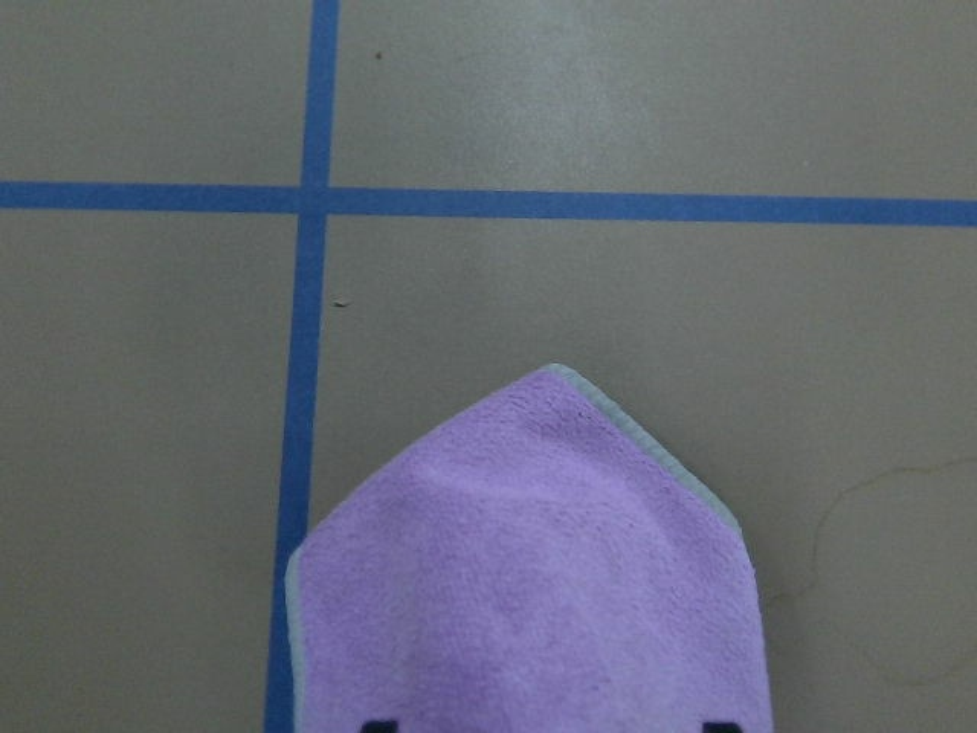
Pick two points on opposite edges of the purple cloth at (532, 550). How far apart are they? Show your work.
Real span: about 14.0 cm
Edge pixels: (298, 550), (745, 550)
Span in pixels = 745 - 298 = 447 px
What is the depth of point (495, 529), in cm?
18.7
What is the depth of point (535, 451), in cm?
22.2
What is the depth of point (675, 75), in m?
0.26
